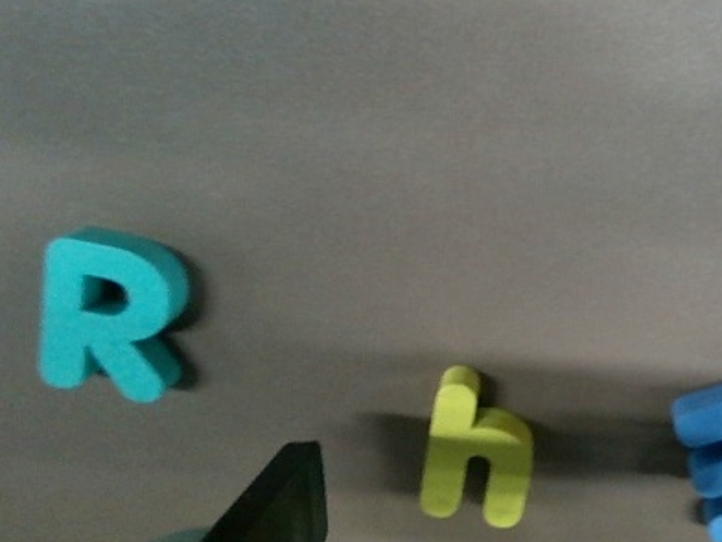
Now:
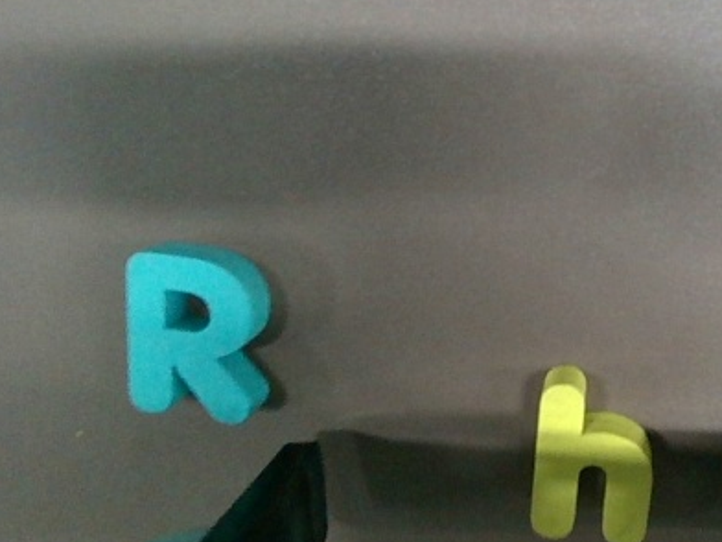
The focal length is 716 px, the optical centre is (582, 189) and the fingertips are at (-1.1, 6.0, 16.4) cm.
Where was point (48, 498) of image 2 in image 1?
out of view
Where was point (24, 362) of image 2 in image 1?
out of view
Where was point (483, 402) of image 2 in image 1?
[382, 392]
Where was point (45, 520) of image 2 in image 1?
out of view
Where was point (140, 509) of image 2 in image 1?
[41, 478]
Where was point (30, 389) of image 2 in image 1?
out of view
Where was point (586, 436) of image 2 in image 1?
[475, 430]
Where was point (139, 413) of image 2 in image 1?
[46, 387]
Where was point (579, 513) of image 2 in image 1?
[463, 496]
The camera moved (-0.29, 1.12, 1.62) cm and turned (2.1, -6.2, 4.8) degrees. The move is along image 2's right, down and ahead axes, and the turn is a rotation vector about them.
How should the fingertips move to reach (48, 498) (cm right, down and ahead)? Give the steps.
In image 1: out of view, so can't triangulate
Estimated depth ~ 15.9 cm
Right of the camera ~ -12.0 cm
Down from the camera ~ 7.0 cm
Offset = (right, down, depth) - fingertips = (-12.0, 7.0, 15.9) - (-1.1, 6.0, 16.4) = (-10.9, 1.0, -0.5) cm
If I closed now, would that point be between the fingertips? no
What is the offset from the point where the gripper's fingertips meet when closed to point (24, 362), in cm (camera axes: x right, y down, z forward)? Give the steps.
In image 1: out of view, so can't triangulate
Estimated depth ~ 15.2 cm
Right of the camera ~ -12.0 cm
Down from the camera ~ 3.7 cm
Offset = (right, down, depth) - fingertips = (-12.0, 3.7, 15.2) - (-1.1, 6.0, 16.4) = (-10.9, -2.3, -1.2) cm
If I closed now, would that point be between the fingertips? no
